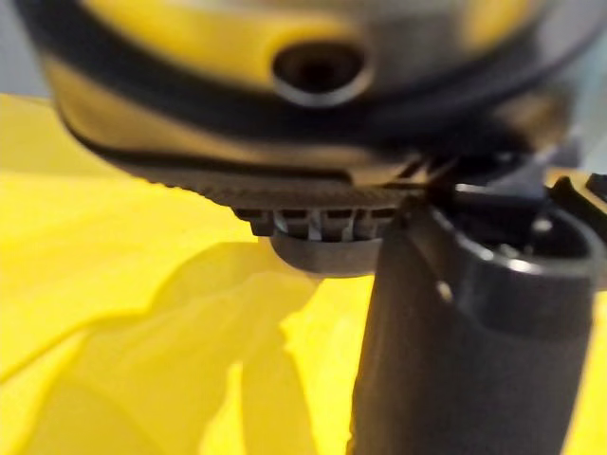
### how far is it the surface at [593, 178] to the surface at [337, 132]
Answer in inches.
~4.7in

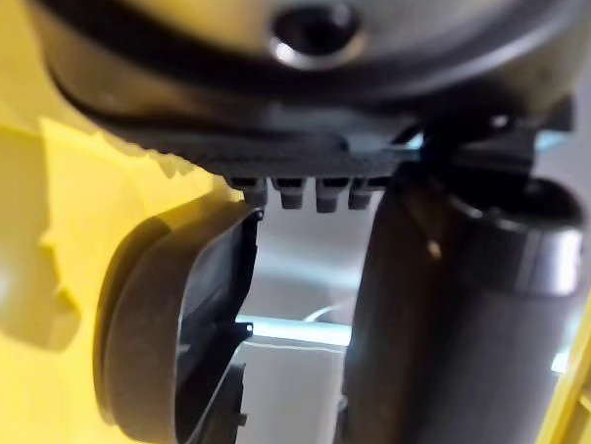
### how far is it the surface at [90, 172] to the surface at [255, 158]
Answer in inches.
~3.4in

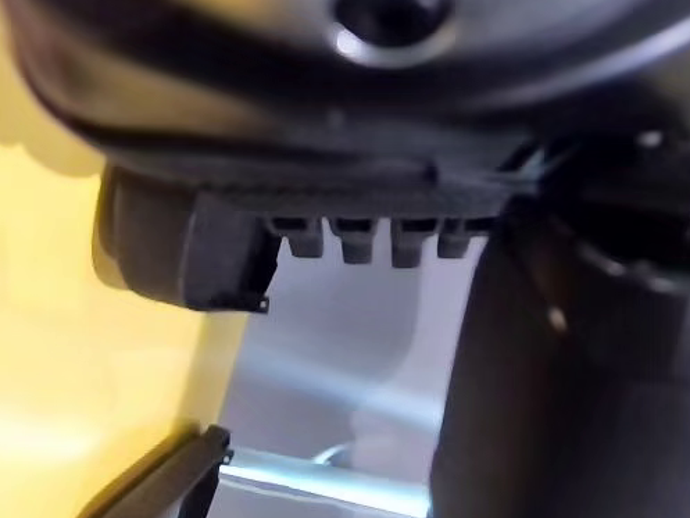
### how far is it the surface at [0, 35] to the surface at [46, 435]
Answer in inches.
~7.0in

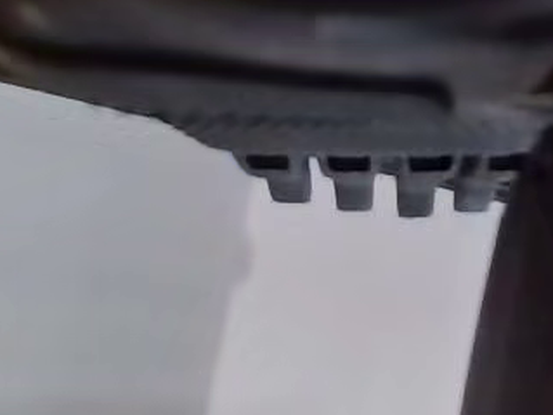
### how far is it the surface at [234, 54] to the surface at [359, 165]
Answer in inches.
~2.4in

